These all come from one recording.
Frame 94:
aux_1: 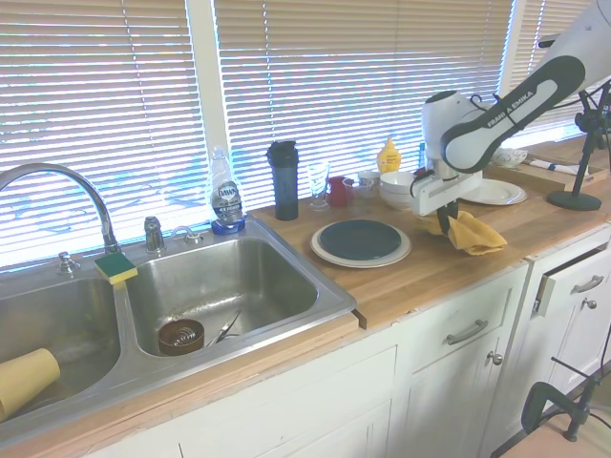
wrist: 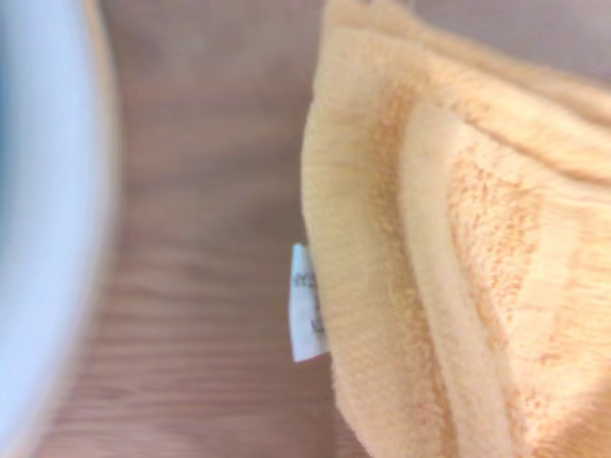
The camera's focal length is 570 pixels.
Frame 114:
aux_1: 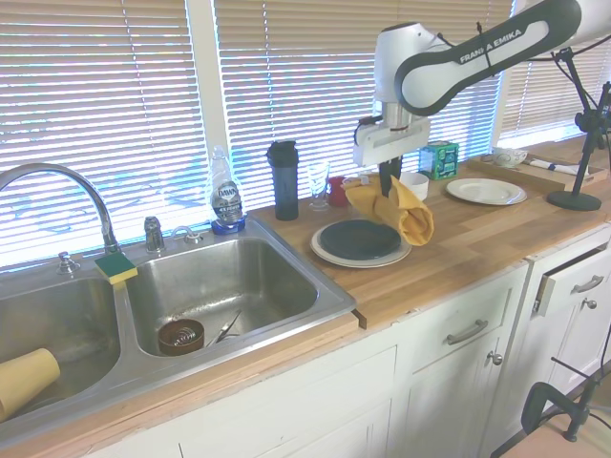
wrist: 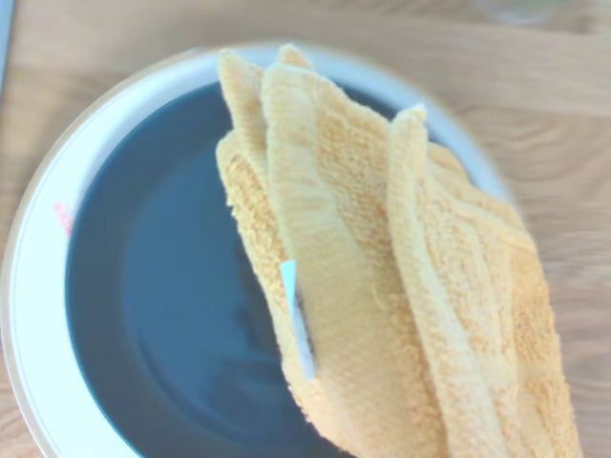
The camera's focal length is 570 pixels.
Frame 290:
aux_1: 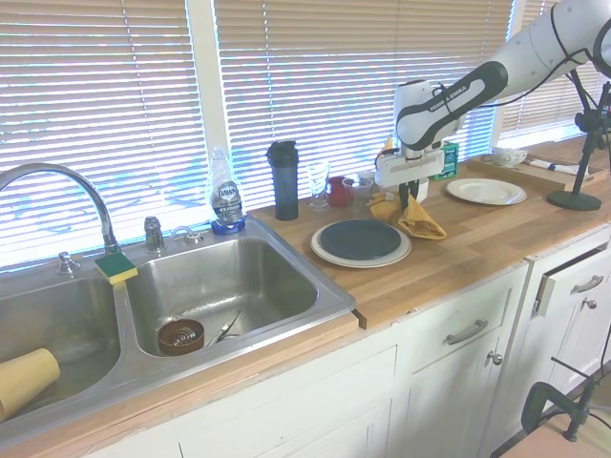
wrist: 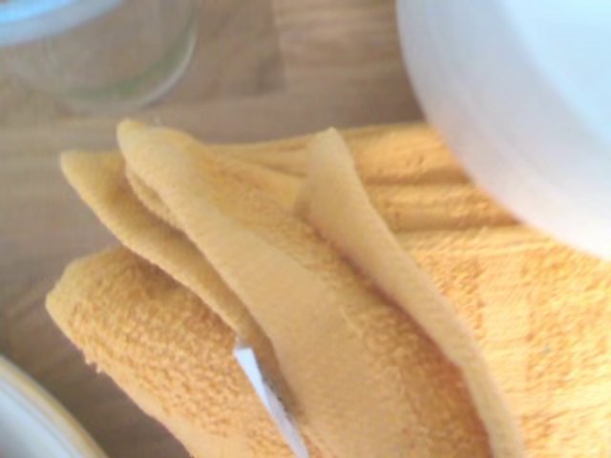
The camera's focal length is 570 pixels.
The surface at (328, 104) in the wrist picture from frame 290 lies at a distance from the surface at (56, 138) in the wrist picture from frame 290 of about 9 cm.
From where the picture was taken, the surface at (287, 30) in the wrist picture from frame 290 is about 19 cm away.
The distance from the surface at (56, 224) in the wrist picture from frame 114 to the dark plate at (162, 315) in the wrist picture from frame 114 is 7 cm.
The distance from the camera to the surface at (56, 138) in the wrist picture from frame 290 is 18 cm.
